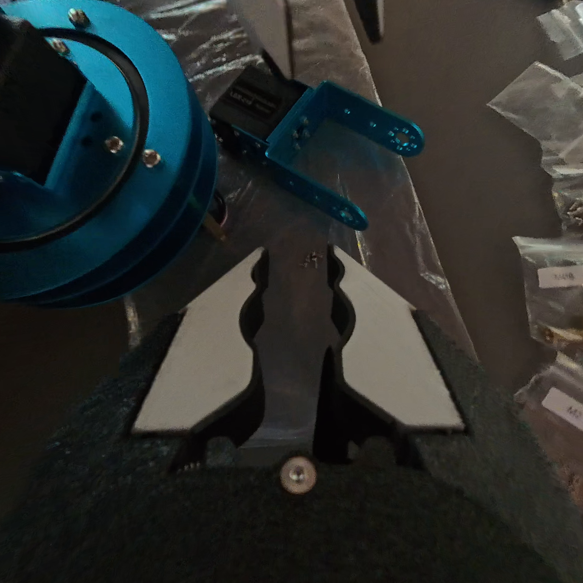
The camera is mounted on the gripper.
How far back from the lens is the bracket @ <360, 117>? Answer: The camera sees the bracket @ <360, 117> at a depth of 16.5 cm.
From the viewpoint of this shot, is the surface at <348, 135> under 7 cm away? Write 1 for yes and 0 for no. Answer: 0
How far does the surface at <493, 410> lie from the point of view of this shot? Answer: The surface at <493, 410> lies at roughly 6.5 cm from the camera.
By what amount is the surface at <2, 372> deeper than the surface at <40, 470>? Answer: Relative to the surface at <40, 470>, the surface at <2, 372> is further back by 11.6 cm.
How far apart are the surface at <493, 410> and the bracket @ <360, 117> in real space, point to point? Answer: The distance of the surface at <493, 410> from the bracket @ <360, 117> is about 15.9 cm.
I wonder if the surface at <379, 220> is further away from the camera than the surface at <416, 319>. Write 1 for yes and 0 for no. Answer: 1
How far off is the surface at <302, 219> from whoever took this picture? Answer: Measured from the camera, the surface at <302, 219> is 17.4 cm away.
